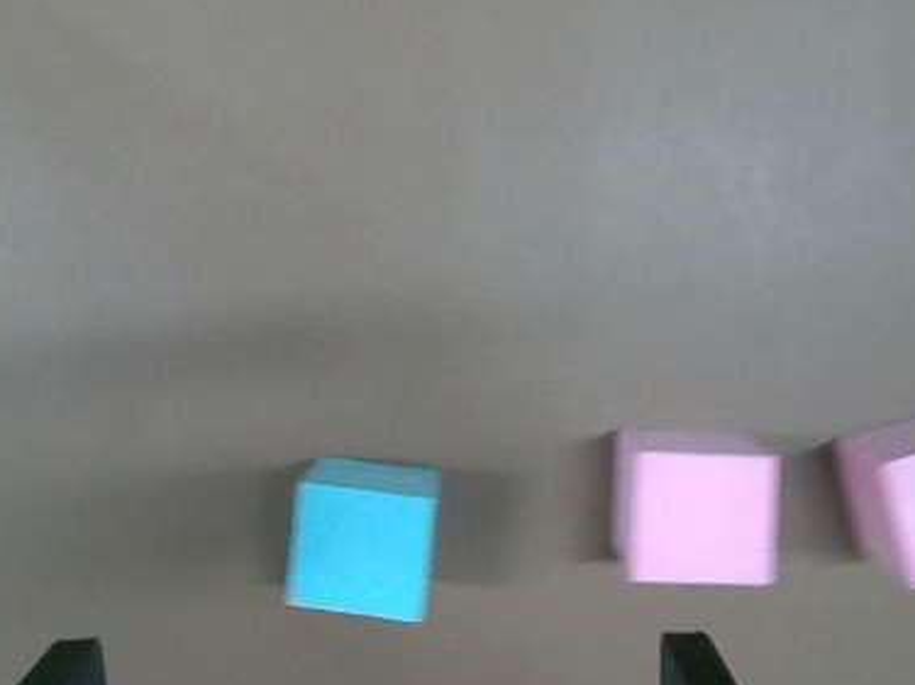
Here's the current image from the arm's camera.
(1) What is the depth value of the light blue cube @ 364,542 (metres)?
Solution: 0.427
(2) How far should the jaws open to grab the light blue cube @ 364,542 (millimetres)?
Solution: 66
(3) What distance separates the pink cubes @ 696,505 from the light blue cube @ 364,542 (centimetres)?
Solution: 15.0
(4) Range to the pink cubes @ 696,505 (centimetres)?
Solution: 42.1
